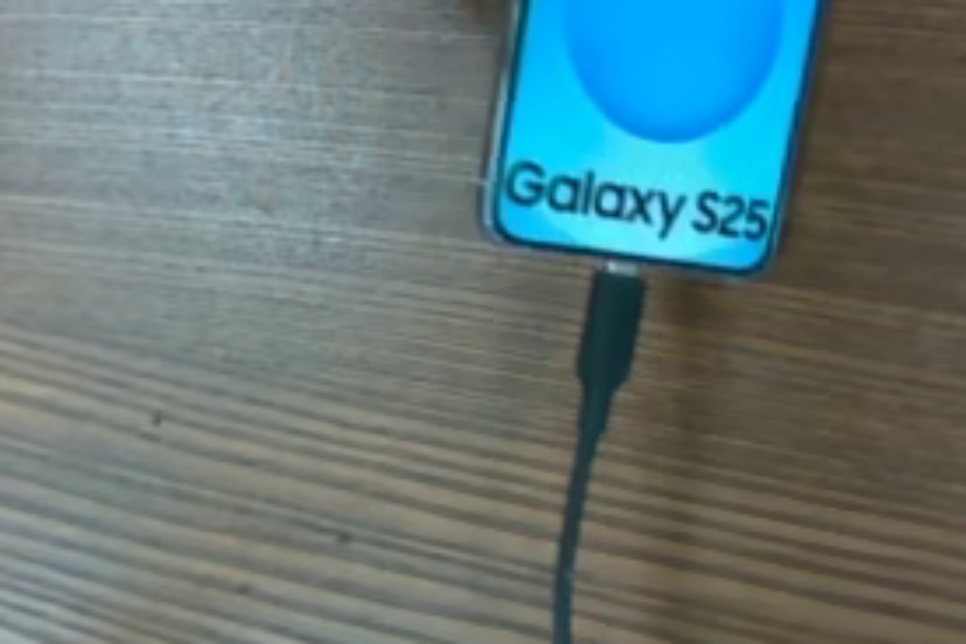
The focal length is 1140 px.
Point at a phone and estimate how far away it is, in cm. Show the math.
Pixel: (663, 36)
Edge pixels: (518, 0), (810, 57)
Size in the image = sqrt((810 - 518)^2 + (57 - 0)^2) = 298 px
Actual size ≈ 6.0 cm
Distance = focal length * actual size / size in the image = 1140 * 6.0 / 298 = 23.0 cm
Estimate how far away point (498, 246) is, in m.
0.277
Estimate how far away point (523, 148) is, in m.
0.238
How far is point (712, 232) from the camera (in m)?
0.237
